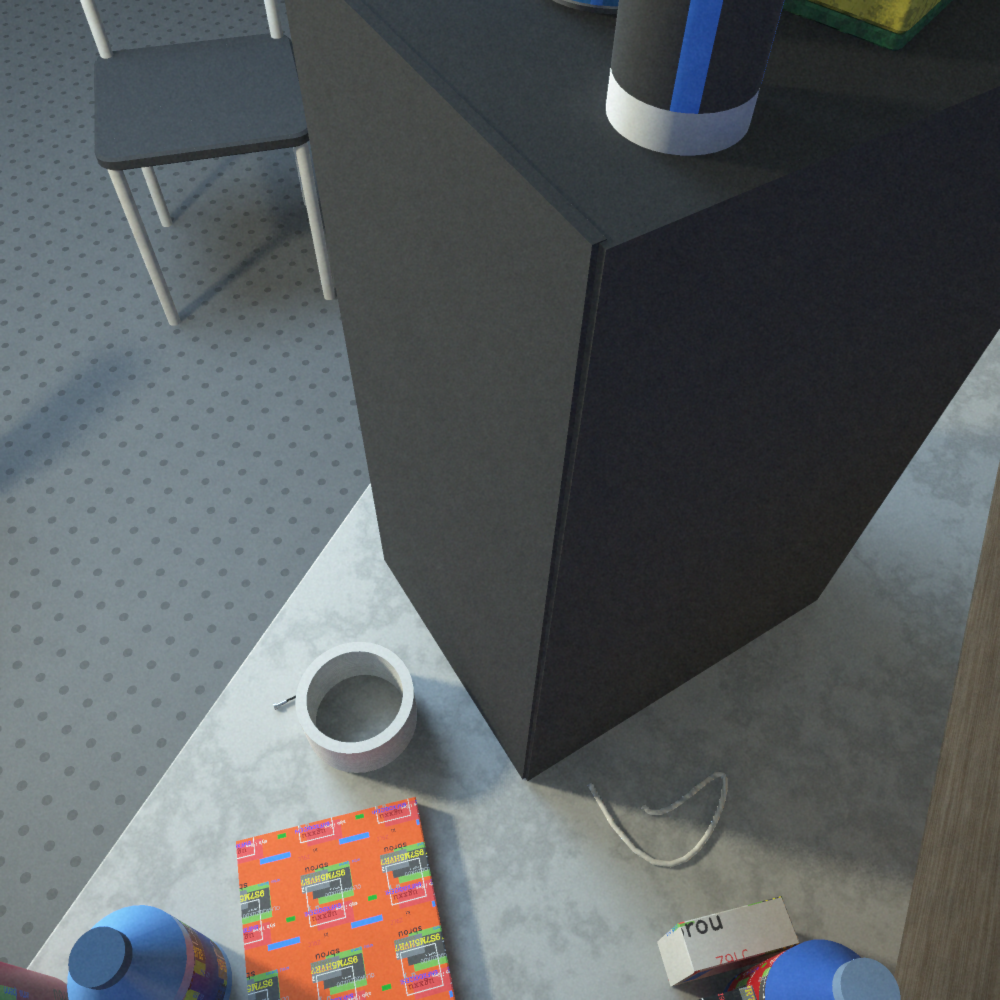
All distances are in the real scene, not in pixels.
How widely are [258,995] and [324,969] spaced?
46 mm

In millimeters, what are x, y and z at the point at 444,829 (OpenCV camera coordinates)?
(-43, 257, 683)

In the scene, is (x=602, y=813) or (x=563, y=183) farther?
(x=602, y=813)

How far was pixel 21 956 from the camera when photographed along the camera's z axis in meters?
1.36

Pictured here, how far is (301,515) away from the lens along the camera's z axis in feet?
6.01

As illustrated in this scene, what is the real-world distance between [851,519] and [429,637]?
1.190 ft

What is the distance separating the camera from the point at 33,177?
2453 mm

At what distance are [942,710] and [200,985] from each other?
0.61m

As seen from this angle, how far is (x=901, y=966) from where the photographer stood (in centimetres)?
93.6

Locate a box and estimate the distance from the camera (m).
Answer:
[727,940], 0.568 m

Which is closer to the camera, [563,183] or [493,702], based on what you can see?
[563,183]

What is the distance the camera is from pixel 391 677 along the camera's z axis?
0.74 m

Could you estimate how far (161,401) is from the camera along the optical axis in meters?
2.00

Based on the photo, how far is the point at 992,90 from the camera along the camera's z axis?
0.32 metres

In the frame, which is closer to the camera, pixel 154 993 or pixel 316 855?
pixel 154 993

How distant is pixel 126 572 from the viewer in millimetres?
1749

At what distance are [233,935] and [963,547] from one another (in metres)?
0.72

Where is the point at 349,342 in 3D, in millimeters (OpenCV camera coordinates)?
(-99, -103, 575)
